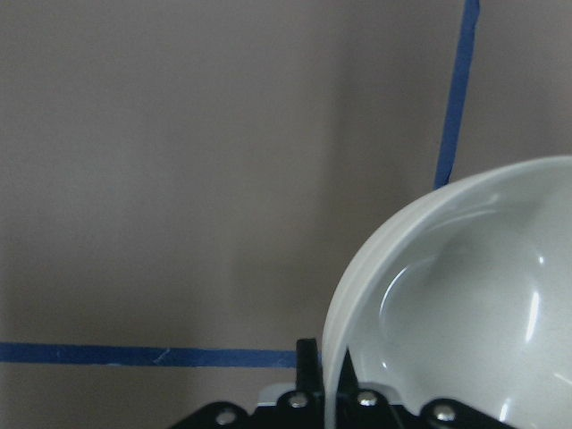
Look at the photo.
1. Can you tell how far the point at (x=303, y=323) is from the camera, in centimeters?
Around 22.4cm.
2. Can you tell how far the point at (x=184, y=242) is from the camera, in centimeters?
Around 20.6cm.
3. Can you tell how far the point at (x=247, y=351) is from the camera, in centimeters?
Around 22.0cm.
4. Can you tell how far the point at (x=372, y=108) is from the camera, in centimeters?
Around 21.6cm.
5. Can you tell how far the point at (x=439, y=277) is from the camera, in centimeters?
Around 19.2cm.
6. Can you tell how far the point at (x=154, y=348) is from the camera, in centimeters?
Around 21.0cm.
